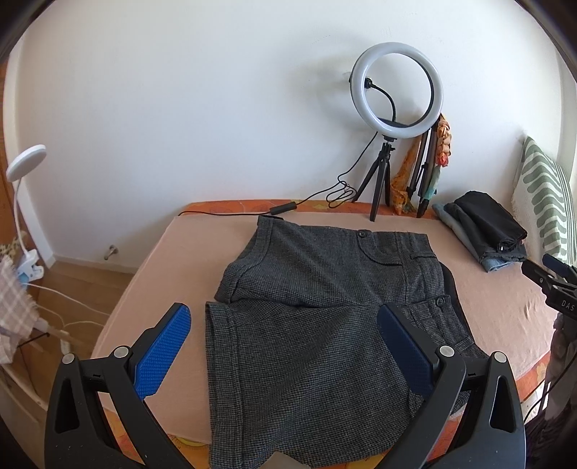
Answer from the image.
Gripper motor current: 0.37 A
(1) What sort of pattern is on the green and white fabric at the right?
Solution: Green stripes on white
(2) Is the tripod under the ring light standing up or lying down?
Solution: Standing up
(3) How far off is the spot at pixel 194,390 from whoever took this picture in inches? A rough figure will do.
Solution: about 8 inches
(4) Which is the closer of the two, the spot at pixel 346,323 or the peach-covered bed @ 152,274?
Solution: the spot at pixel 346,323
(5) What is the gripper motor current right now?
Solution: 0.37 A
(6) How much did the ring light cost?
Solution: The photo doesn't show what the ring light cost, so I can't tell.
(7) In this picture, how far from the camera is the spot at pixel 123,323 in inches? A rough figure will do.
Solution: about 11 inches
